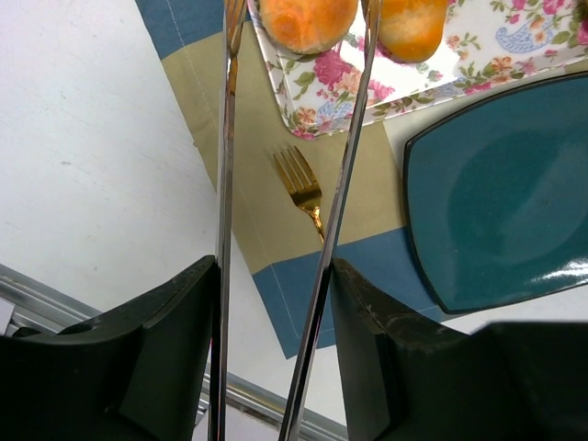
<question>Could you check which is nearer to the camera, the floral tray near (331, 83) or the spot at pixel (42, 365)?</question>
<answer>Pretty sure it's the spot at pixel (42, 365).</answer>
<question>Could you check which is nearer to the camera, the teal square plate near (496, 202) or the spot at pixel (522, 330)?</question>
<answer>Pretty sure it's the spot at pixel (522, 330).</answer>
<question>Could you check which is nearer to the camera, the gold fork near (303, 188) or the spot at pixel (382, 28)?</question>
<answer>Pretty sure it's the spot at pixel (382, 28).</answer>
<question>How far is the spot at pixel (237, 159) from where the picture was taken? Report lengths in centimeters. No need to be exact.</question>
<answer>I'd estimate 30 centimeters.</answer>
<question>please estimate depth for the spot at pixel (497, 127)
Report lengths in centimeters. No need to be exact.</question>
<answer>27 centimeters from the camera.</answer>
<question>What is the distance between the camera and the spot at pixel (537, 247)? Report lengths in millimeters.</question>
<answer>309 millimeters, roughly.</answer>
